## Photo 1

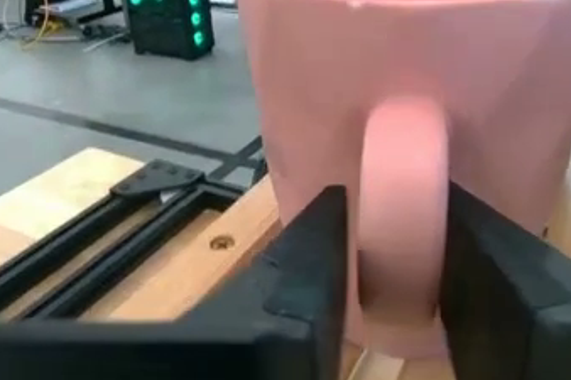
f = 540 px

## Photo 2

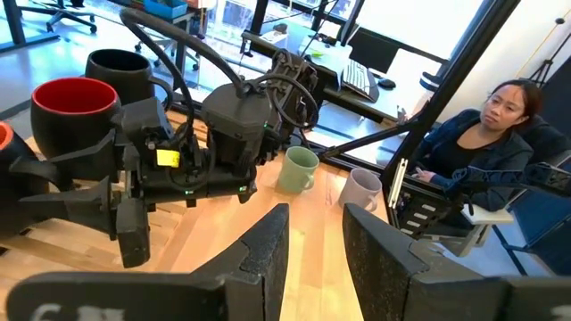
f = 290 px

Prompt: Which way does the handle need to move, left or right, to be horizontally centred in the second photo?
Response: Right.

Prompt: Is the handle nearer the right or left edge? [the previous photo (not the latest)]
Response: Right.

